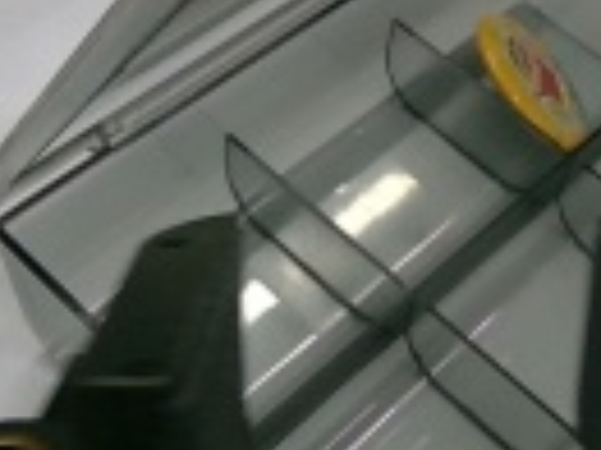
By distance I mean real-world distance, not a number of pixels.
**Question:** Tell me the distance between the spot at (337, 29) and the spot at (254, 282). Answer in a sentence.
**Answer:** The distance separating the spot at (337, 29) and the spot at (254, 282) is roughly 65 millimeters.

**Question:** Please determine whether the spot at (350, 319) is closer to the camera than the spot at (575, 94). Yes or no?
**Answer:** Yes.

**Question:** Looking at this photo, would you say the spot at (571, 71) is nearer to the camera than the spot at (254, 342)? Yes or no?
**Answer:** No.

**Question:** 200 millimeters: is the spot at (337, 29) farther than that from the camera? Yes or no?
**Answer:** Yes.

